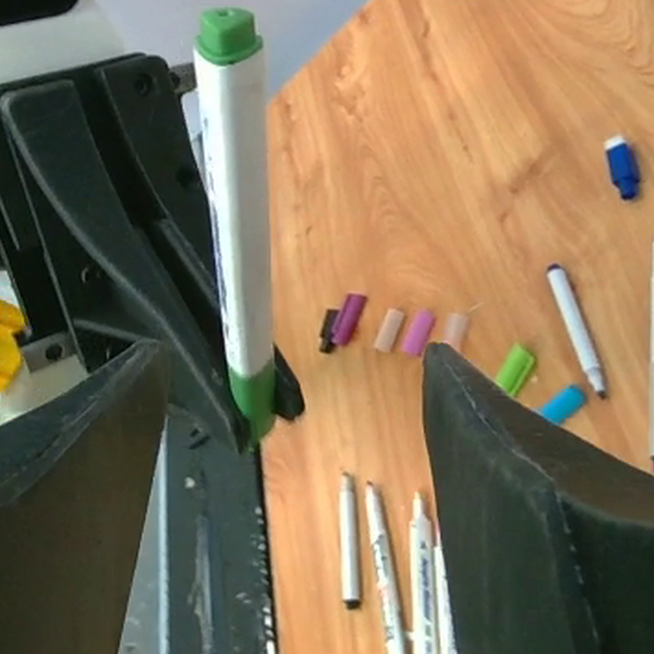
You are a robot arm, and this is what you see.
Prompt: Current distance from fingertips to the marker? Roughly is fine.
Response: Approximately 3 cm.

